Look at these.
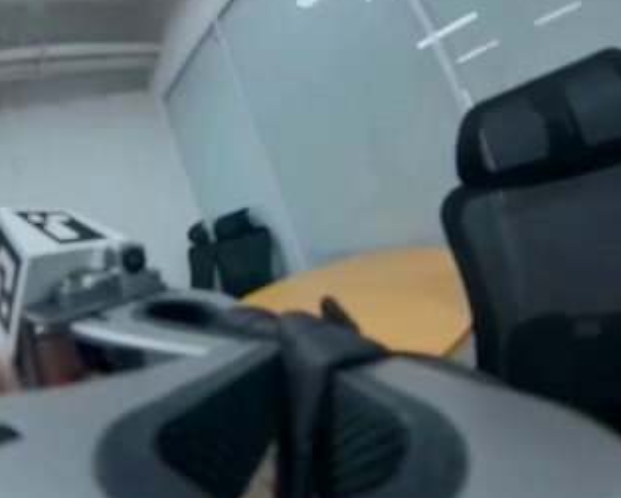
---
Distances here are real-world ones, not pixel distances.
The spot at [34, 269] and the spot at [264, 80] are 5.3 feet apart.
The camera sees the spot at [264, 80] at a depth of 4.7 feet.
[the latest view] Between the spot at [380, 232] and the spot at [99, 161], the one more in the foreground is the spot at [380, 232].
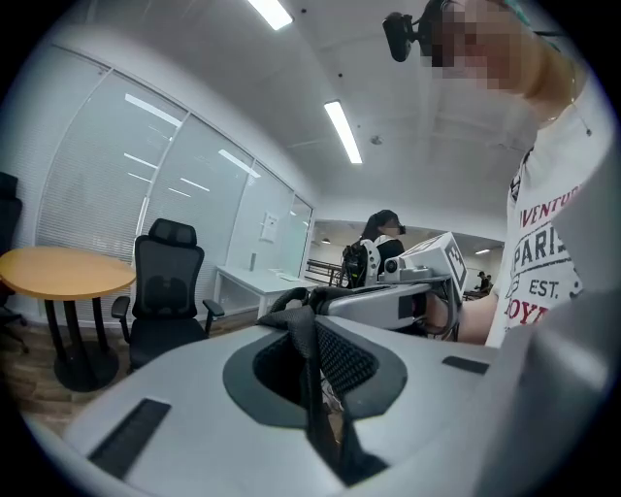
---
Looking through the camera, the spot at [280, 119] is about 6.6 feet away.
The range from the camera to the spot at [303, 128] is 7.2 feet.
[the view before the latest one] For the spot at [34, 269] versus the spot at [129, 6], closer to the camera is the spot at [34, 269].
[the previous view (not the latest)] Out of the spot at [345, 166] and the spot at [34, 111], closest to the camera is the spot at [345, 166].
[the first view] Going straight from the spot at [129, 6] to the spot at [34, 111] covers 4.6 feet.
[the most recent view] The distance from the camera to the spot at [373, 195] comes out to 10.0 feet.
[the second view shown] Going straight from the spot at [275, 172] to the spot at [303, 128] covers 3.2 feet.
